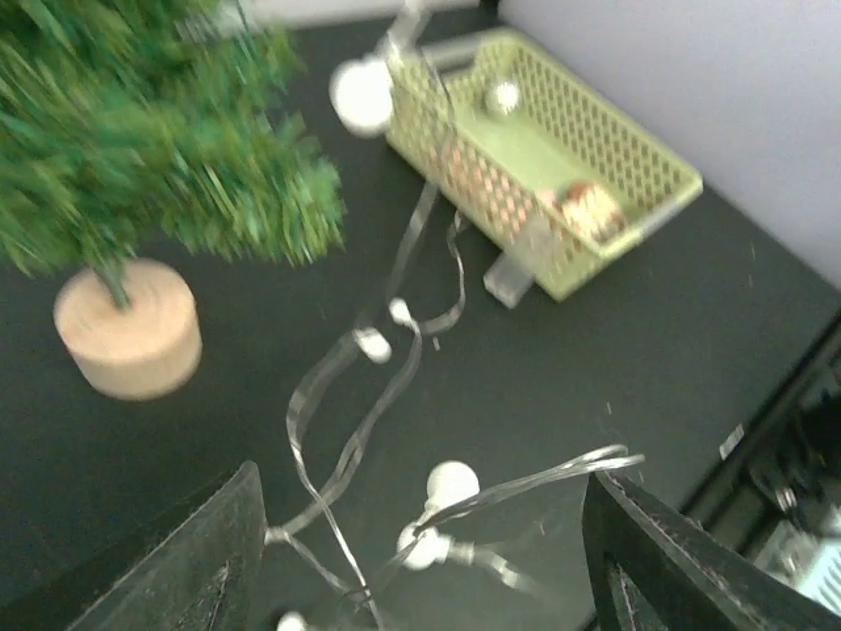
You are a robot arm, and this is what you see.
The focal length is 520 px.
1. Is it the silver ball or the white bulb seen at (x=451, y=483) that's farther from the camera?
The silver ball.
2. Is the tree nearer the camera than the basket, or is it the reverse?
The tree.
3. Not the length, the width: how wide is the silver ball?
1.7 in.
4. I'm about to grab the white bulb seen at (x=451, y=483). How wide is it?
1.5 in.
